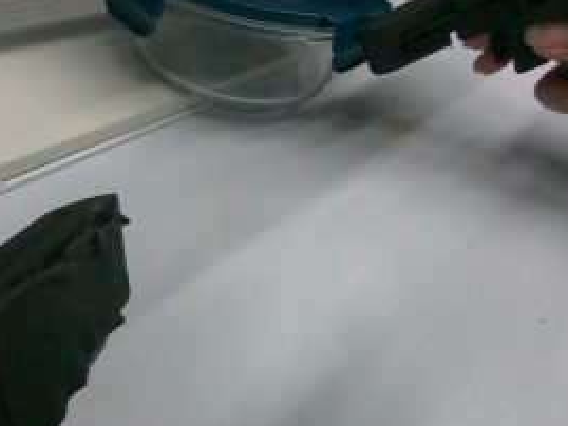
1. In terms of depth, which comes first from the camera: pixel x=309, y=351 or pixel x=294, y=230? Answer in JSON.
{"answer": "pixel x=309, y=351"}
2. In terms of depth, which comes first from the camera: pixel x=22, y=152 or pixel x=279, y=66? Answer in JSON.
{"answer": "pixel x=22, y=152"}
3. In terms of depth, which comes first from the camera: pixel x=180, y=313 or pixel x=351, y=129? Answer in JSON.
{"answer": "pixel x=180, y=313"}
4. how far away is pixel x=279, y=66 from pixel x=180, y=313
Measure in centimeters. Roughly is fine. Answer in JSON.
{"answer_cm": 13}
5. What's the 3D distance pixel x=294, y=230 to pixel x=309, y=351? Measure in centimeters. Roughly is fine. Answer in JSON.
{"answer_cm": 6}
6. how far away is pixel x=421, y=334 from the camera in this shot
Measure in centimeters. Roughly is fine. Answer in JSON.
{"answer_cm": 20}
7. Determine the distance from pixel x=421, y=334 to pixel x=351, y=129. Measure in centimeters. Roughly is fine. Answer in JSON.
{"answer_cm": 14}
